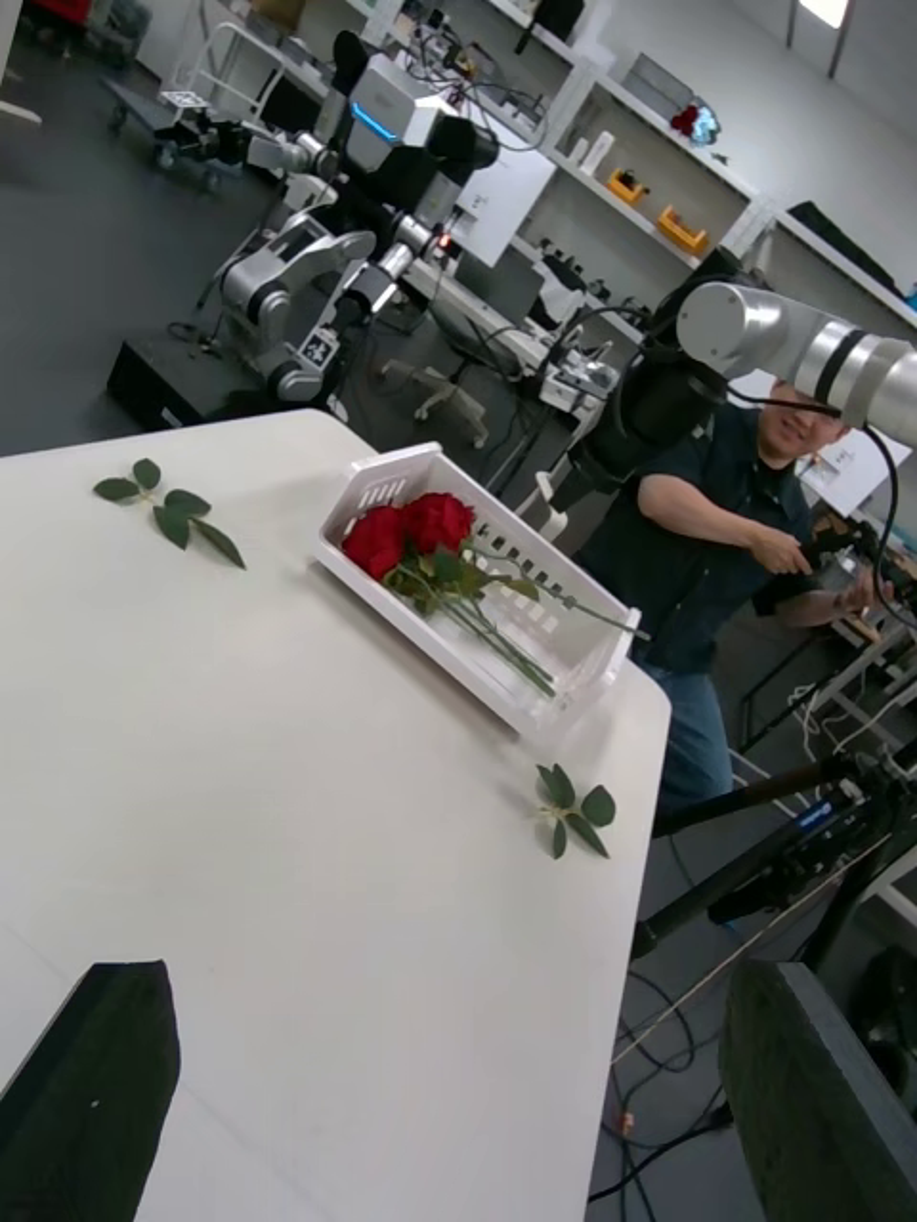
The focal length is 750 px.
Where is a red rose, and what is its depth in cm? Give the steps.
Location: (377, 541)
Edges: (359, 518), (400, 559)
Size in pixels = sqrt((400 - 359)^2 + (559 - 518)^2) = 58 px
True size ≈ 6.7 cm
Distance = focal length * true size / size in pixels = 750 * 6.7 / 58 = 86.6 cm
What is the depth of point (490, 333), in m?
2.85
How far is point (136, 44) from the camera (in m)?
5.10
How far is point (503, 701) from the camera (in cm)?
79.5
